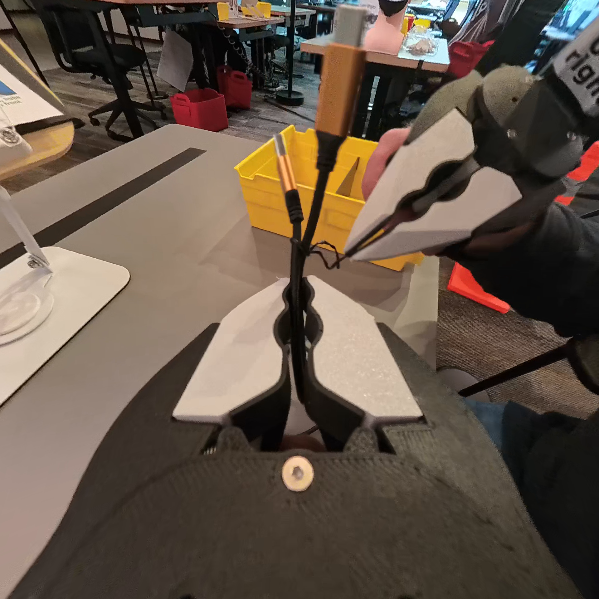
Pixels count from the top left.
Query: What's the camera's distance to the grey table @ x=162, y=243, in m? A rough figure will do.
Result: Roughly 0.40 meters from the viewpoint.
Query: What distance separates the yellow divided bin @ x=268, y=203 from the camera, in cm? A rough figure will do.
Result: I'd estimate 39 centimeters.
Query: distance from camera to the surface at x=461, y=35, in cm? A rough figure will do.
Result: The depth is 213 centimeters.
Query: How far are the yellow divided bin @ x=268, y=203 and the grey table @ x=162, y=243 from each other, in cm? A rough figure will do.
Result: Just about 18 centimeters.
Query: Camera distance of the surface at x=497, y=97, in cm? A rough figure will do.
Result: Maybe 14 centimeters.
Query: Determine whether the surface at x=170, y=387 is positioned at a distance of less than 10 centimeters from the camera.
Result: yes
